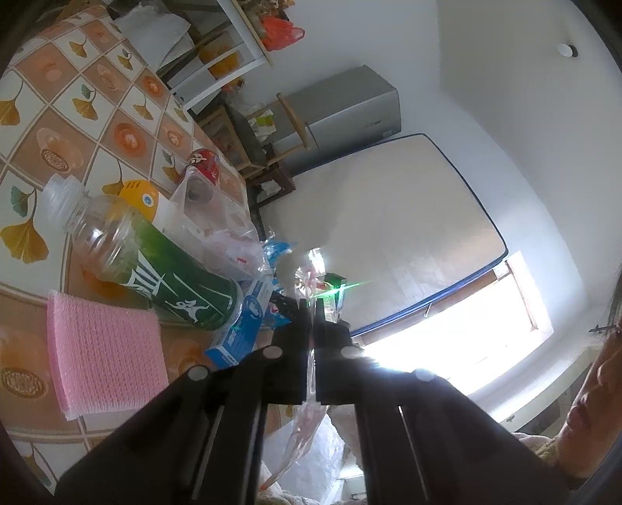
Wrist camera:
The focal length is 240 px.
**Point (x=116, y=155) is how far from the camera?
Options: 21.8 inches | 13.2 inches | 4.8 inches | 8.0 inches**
8.0 inches

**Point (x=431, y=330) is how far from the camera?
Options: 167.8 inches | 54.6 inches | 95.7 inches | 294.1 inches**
95.7 inches

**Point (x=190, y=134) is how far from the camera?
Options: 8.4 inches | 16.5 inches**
16.5 inches

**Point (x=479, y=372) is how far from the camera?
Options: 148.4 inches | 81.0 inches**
81.0 inches

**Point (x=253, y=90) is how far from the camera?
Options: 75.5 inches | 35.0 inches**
75.5 inches

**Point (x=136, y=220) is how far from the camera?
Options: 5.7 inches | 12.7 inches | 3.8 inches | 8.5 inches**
5.7 inches

